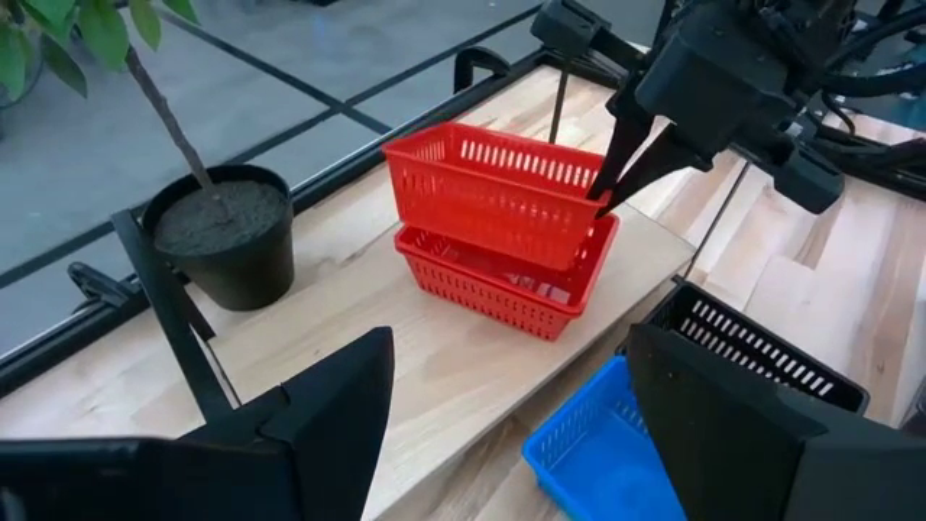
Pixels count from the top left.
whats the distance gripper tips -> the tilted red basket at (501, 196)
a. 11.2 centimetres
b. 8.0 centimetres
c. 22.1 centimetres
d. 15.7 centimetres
c
